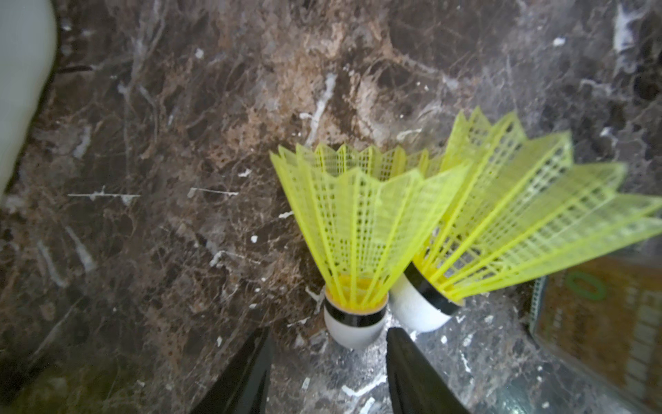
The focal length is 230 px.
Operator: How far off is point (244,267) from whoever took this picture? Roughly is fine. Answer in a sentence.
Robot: Along the camera's viewing axis, point (244,267) is 11 centimetres out.
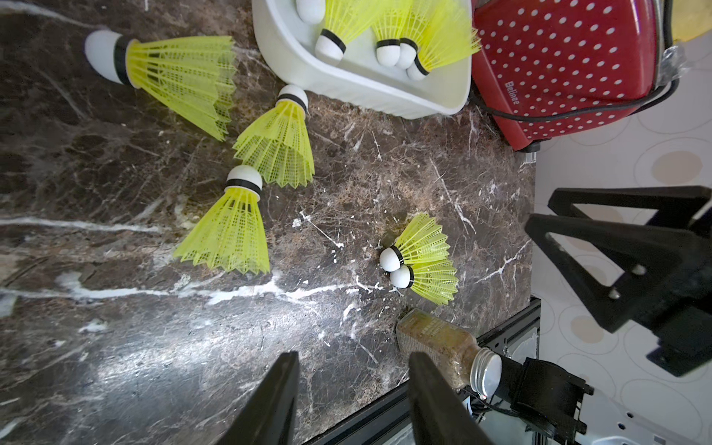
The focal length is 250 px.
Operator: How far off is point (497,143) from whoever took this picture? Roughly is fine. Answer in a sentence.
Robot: Along the camera's viewing axis, point (497,143) is 48 centimetres out.
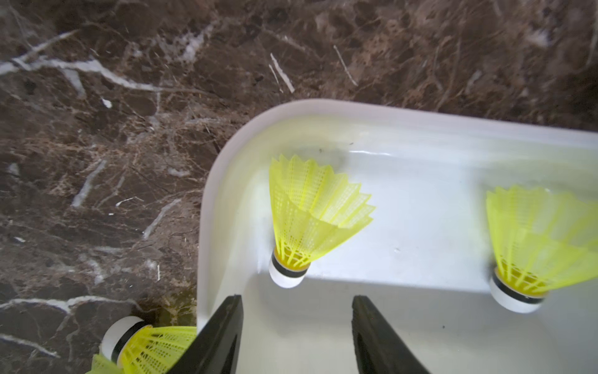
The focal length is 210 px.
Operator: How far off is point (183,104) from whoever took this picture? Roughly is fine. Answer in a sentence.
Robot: Along the camera's viewing axis, point (183,104) is 14 centimetres out.
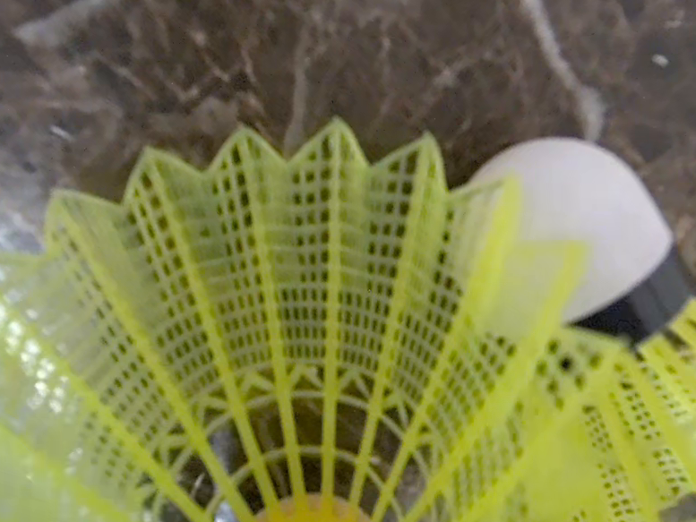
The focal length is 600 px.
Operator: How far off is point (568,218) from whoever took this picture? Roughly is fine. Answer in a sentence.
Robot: Along the camera's viewing axis, point (568,218) is 7 centimetres out.
